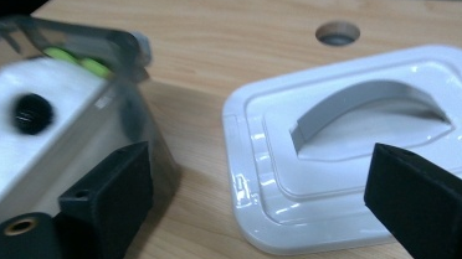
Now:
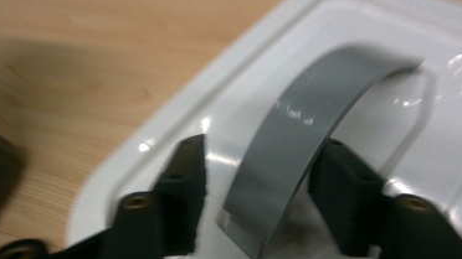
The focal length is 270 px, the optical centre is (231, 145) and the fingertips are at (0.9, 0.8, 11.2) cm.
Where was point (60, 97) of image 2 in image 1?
[195, 129]
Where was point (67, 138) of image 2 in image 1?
[205, 159]
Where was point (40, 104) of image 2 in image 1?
[181, 132]
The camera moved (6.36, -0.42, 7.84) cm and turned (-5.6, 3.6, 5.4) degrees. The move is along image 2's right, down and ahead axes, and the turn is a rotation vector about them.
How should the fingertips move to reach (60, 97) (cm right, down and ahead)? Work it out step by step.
Match in image 1: (195, 129)
Lens distortion: small
Corrected for the turn = (195, 129) rotated by (5.6, -3.6, -5.4) degrees = (174, 106)
Disparity in x = 174 − 60 = 114 px
Pixels from centre = 174 − 231 = -57 px
Depth = (focal length × move right − pixels from centre × move ahead) / disparity = (270 × 6.36 − (-57) × 7.84) / 114 = (1717.2 − (-446.88)) / 114 = 2164.08 / 114 = 19.0 cm
Right of the camera = (x − centre x) × depth / focal length = (60 − 231) × 19.0 / 270 = -12.0 cm
Down from the camera = (y − centre y) × depth / focal length = (97 − 145) × 19.0 / 270 = -3.4 cm
Offset = (right, down, depth) − fingertips = (-12.0, -3.4, 19.0) − (0.9, 0.8, 11.2) = (-12.9, -4.2, 7.8) cm
Is that point where the fingertips would close? no
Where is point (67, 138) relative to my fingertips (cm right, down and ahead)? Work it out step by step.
Match in image 1: (205, 159)
Lens distortion: small
Corrected for the turn = (205, 159) rotated by (5.6, -3.6, -5.4) degrees = (188, 136)
Disparity in x = 188 − 67 = 121 px
Pixels from centre = 188 − 231 = -43 px
Depth = (focal length × move right − pixels from centre × move ahead) / disparity = (270 × 6.36 − (-43) × 7.84) / 121 = (1717.2 − (-337.12)) / 121 = 2054.32 / 121 = 17.0 cm
Right of the camera = (x − centre x) × depth / focal length = (67 − 231) × 17.0 / 270 = -10.3 cm
Down from the camera = (y − centre y) × depth / focal length = (138 − 145) × 17.0 / 270 = -0.4 cm
Offset = (right, down, depth) − fingertips = (-10.3, -0.4, 17.0) − (0.9, 0.8, 11.2) = (-11.2, -1.2, 5.8) cm
Is that point where the fingertips would close? no
